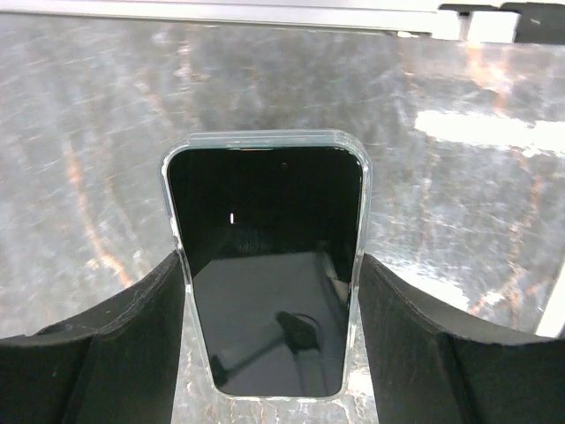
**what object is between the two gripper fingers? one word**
Phone

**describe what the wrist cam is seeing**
A dark-screened phone with a clear edge sits between two black gripper fingers over a grey marbled surface.

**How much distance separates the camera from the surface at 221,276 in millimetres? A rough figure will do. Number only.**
146

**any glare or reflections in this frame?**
Yes, bright reflections

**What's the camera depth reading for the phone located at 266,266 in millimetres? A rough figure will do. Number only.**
142

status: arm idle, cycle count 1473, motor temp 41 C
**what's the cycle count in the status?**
The cycle count is 1473.

